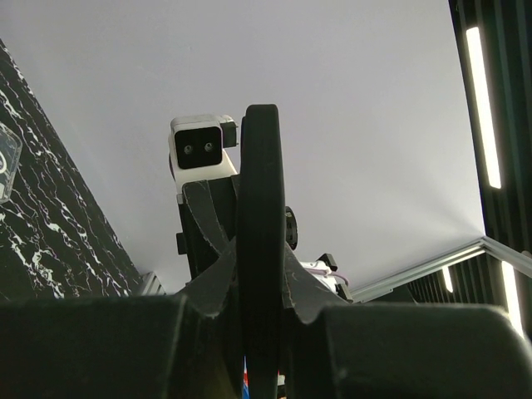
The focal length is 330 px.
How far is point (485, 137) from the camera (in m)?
2.38
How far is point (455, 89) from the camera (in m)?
0.81
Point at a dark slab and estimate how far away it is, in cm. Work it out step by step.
Pixel: (258, 249)
Edges: (237, 251), (284, 251)
Size in pixels = 284 − 237 = 47 px
True size ≈ 1.2 cm
Depth = focal length × true size / size in pixels = 330 × 1.2 / 47 = 8.4 cm
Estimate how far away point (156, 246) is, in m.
0.87
